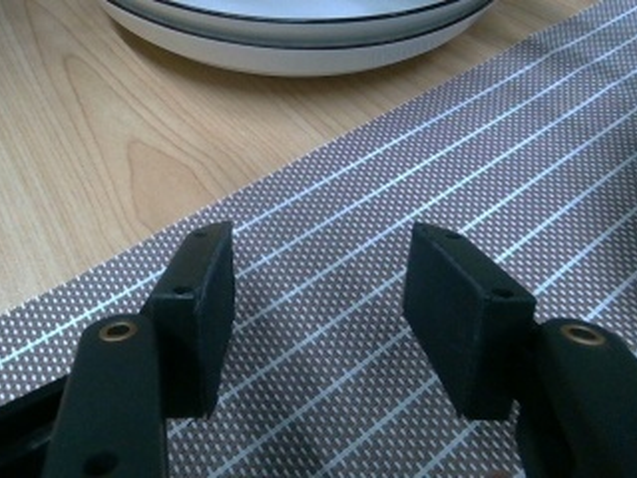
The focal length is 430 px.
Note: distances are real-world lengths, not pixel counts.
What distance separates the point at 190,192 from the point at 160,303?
73mm

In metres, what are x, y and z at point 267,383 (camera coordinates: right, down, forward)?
(-0.012, 0.035, 0.103)

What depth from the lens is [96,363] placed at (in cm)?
5.7

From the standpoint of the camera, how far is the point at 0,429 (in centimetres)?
5.5

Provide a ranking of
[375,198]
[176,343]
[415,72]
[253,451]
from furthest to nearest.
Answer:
[415,72] > [375,198] > [253,451] > [176,343]

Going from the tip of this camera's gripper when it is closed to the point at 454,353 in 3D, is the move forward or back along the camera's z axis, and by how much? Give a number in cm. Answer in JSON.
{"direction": "back", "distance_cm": 3.4}

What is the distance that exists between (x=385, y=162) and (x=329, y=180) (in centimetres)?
2.1

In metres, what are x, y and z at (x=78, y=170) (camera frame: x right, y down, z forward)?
(-0.078, -0.022, 0.133)

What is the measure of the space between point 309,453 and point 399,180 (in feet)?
0.280

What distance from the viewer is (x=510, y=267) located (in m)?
0.127

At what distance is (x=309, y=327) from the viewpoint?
0.368 feet

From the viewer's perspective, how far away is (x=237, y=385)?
0.335 feet

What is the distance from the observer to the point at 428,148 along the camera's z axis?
151 millimetres

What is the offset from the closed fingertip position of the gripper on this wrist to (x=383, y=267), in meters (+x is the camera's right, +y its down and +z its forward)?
(0.020, 0.002, 0.011)

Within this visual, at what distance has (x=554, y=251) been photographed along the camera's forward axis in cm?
13.2

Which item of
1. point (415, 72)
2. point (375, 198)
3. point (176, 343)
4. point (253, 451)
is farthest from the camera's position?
point (415, 72)

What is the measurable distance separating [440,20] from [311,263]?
8.3cm

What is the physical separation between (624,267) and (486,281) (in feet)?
0.267

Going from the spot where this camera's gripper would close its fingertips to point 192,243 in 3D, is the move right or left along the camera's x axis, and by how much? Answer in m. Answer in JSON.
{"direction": "left", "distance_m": 0.024}

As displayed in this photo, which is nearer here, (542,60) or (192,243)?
(192,243)

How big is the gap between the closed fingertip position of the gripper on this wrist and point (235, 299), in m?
0.023

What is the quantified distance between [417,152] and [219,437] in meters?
0.107

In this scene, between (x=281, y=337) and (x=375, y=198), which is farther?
(x=375, y=198)

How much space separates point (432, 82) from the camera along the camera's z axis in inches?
6.73

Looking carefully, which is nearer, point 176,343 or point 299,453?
point 176,343

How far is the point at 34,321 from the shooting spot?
10.5 cm

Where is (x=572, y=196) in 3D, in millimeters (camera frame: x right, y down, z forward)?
(80, -14, 144)
